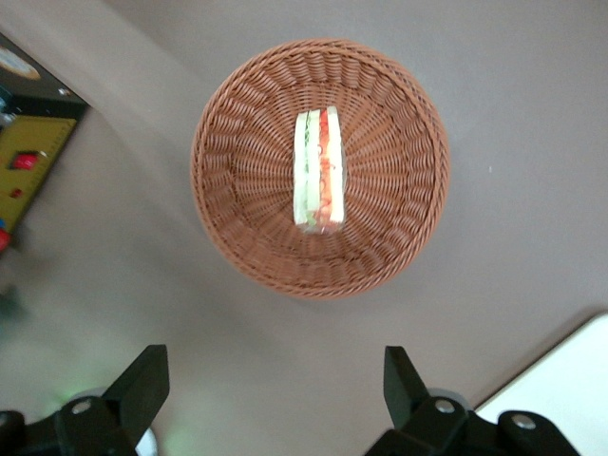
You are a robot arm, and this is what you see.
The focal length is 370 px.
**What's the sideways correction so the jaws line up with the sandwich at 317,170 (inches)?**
1.0 in to the right.

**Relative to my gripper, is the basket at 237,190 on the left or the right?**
Left.

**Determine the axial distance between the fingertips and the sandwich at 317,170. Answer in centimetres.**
About 22.5 cm.

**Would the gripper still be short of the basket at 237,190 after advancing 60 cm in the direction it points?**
No.

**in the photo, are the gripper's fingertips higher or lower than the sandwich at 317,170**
Lower.

